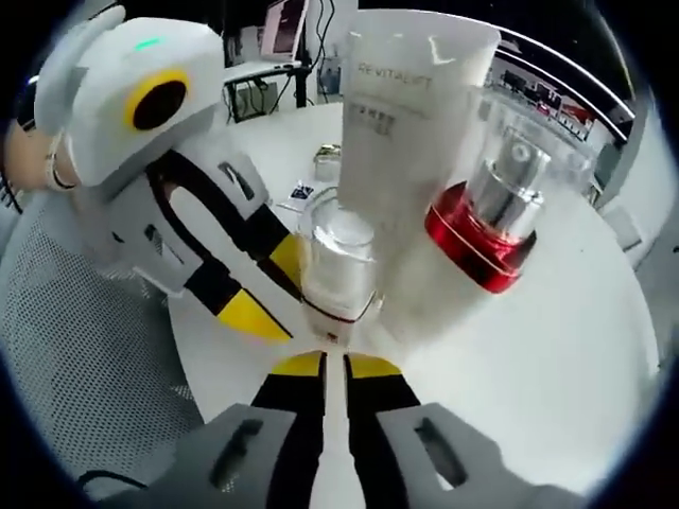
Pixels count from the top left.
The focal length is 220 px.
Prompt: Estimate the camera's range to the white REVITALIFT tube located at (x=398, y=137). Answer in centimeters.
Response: 6.7 centimeters.

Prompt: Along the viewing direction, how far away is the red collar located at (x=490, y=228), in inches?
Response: 2.0 inches.

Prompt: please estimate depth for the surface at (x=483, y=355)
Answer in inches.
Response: 5.9 inches.

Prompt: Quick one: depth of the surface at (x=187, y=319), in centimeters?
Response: 15.9 centimeters.

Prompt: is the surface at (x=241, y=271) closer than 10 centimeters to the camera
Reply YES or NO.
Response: NO.

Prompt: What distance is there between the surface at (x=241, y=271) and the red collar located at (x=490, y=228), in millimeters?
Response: 194 millimeters.

